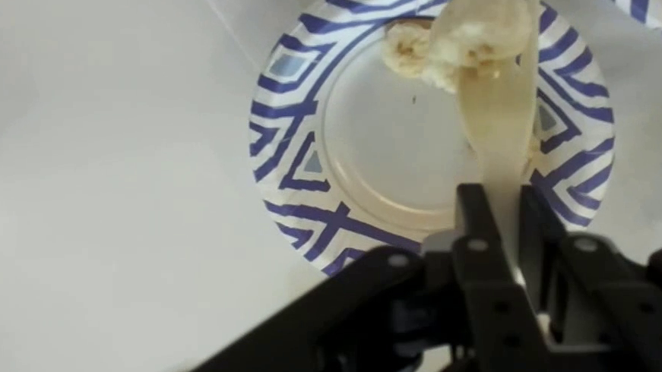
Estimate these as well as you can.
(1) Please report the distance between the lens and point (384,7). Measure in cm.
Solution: 21 centimeters
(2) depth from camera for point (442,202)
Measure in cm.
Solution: 27 centimeters
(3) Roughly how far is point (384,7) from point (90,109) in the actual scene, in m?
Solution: 0.16 meters
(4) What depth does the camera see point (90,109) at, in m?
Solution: 0.29 meters
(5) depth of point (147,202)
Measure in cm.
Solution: 31 centimeters
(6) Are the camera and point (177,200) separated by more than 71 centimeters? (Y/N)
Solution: N
